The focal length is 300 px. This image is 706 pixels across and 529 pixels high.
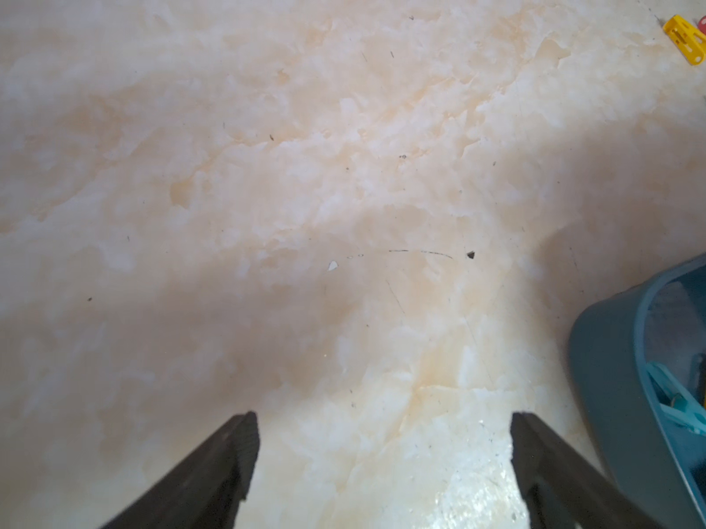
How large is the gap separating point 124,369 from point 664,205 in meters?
0.423

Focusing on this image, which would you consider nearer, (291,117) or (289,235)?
(289,235)

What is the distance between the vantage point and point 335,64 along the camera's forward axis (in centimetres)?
24.5

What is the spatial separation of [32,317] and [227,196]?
0.121 metres

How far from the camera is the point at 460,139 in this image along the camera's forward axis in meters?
0.237

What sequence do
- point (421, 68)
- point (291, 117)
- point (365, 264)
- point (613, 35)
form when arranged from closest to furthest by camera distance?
point (365, 264) < point (291, 117) < point (421, 68) < point (613, 35)

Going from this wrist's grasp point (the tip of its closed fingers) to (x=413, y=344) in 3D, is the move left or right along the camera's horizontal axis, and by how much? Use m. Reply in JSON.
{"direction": "right", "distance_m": 0.032}

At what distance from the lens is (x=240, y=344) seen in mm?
187

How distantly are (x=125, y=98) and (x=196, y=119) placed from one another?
50 millimetres

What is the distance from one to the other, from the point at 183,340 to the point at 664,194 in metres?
0.398

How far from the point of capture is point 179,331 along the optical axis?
0.613 ft

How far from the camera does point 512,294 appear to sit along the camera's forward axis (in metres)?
0.208

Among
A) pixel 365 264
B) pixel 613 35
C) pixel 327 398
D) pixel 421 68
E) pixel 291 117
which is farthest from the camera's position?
pixel 613 35

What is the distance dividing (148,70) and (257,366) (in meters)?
0.216

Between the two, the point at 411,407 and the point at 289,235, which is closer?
the point at 411,407

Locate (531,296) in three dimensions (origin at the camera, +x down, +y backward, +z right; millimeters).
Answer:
(22, -209, 133)

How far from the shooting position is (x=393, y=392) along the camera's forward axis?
0.186 metres

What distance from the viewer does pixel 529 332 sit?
0.202 meters

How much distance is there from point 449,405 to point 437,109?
0.215 metres

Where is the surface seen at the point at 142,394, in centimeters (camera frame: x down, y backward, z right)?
(6.8, -17.7, -11.6)

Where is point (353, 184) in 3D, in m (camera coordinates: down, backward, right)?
(-0.056, -0.220, 0.001)

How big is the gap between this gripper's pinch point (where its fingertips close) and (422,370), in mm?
103

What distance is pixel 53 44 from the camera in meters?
0.228

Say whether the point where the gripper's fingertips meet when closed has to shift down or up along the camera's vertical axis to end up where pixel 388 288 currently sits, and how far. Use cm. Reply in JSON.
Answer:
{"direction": "up", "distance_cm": 3.4}

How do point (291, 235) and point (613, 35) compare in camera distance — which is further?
point (613, 35)

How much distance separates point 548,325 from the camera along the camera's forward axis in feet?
0.669

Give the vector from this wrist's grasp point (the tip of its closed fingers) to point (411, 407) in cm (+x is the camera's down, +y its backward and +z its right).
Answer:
(3.5, -8.9, 2.9)
